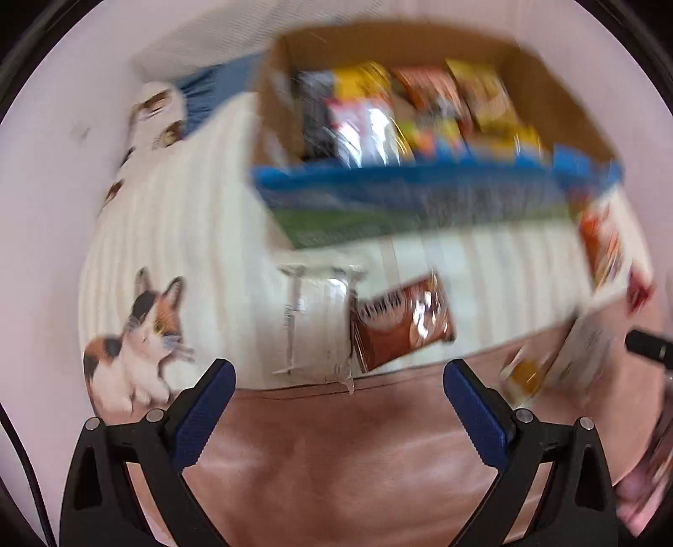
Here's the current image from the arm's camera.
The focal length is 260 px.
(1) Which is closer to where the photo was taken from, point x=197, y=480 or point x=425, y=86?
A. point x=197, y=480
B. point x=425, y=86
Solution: A.
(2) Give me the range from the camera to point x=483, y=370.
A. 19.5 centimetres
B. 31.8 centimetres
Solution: A.
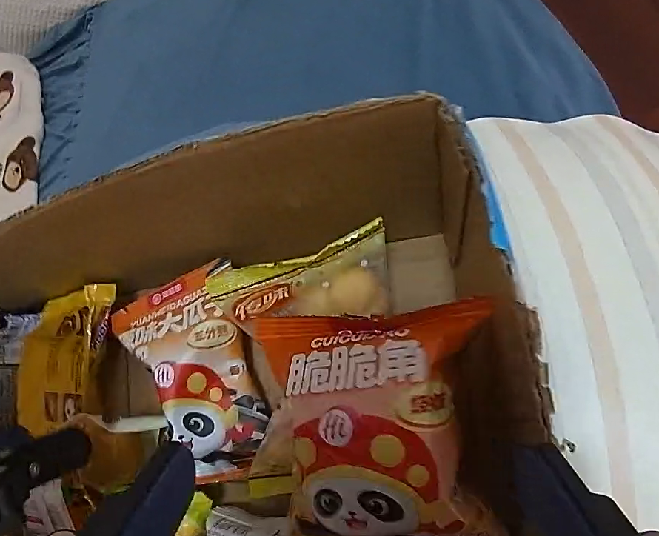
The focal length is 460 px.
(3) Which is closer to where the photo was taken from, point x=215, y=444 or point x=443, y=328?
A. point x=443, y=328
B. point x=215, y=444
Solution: A.
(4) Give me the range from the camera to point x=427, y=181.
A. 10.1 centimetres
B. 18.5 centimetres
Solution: B.
